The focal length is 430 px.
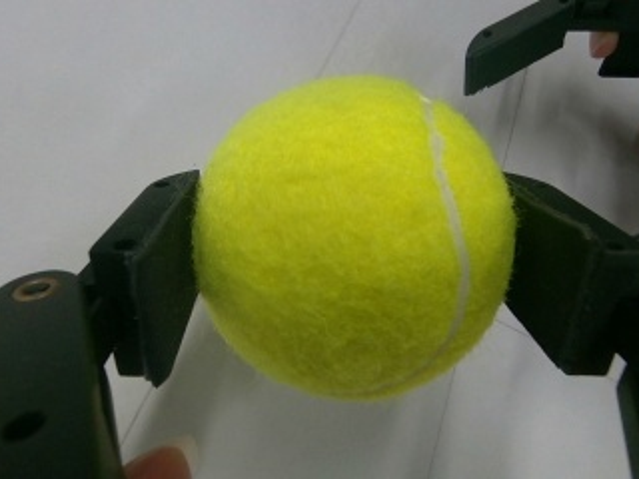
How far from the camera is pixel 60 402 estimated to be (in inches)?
2.04

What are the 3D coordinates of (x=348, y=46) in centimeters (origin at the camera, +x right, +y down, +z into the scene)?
(1.3, -8.8, 19.8)

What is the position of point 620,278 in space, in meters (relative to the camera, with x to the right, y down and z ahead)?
(0.052, 0.007, 0.075)

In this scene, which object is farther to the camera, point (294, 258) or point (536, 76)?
point (536, 76)

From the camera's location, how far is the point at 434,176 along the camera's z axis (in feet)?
0.26

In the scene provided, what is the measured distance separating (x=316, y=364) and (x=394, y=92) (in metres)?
0.06

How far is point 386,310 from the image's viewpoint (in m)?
0.08

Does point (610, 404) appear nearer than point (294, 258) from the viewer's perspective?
No

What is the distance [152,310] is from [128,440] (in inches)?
2.48

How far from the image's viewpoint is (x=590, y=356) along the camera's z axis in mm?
82

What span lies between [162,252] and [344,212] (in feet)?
0.12

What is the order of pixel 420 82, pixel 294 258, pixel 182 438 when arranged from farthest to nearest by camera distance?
pixel 420 82 → pixel 182 438 → pixel 294 258

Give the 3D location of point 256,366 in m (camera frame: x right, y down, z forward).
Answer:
(-0.014, 0.027, 0.093)

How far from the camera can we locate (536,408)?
161 mm

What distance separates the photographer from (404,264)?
76 millimetres

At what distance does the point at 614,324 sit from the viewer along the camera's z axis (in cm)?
7.9

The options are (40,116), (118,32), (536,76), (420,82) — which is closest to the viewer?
(40,116)

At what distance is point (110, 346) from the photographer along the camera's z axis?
0.08 meters

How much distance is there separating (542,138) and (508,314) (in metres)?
0.10

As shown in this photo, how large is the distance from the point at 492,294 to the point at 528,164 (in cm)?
14.2

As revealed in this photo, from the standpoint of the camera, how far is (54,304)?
6.8 centimetres

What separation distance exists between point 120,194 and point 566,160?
0.660ft

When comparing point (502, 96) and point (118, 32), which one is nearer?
point (118, 32)
